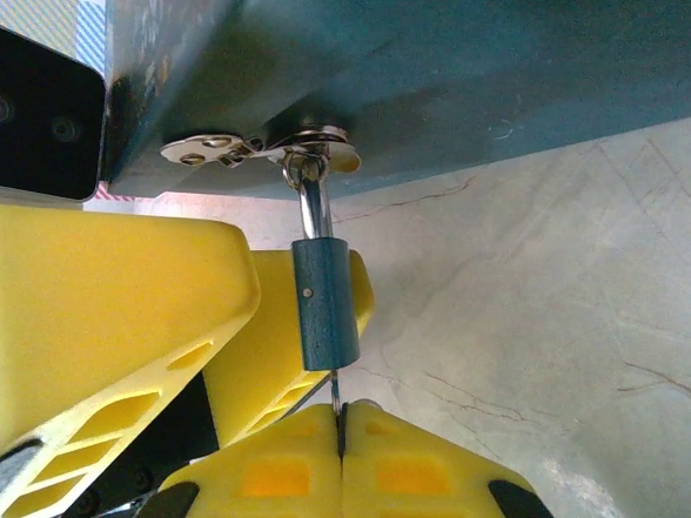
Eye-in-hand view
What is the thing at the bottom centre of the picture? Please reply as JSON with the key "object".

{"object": "yellow gripper jaws"}

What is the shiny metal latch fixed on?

The dark teal box-like object

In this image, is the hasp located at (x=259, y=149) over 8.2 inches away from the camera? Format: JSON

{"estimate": false}

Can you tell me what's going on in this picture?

Yellow gripper jaws hold a thin piece at the end of a dark teal cylinder, whose metal shaft meets a metal latch on a dark teal box-like object above a pale, marble-patterned surface.

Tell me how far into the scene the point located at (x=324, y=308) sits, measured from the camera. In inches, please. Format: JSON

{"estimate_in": 3.4}

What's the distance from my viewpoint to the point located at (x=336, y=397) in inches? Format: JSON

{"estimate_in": 3.6}

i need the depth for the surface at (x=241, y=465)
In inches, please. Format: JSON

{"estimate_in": 2.7}

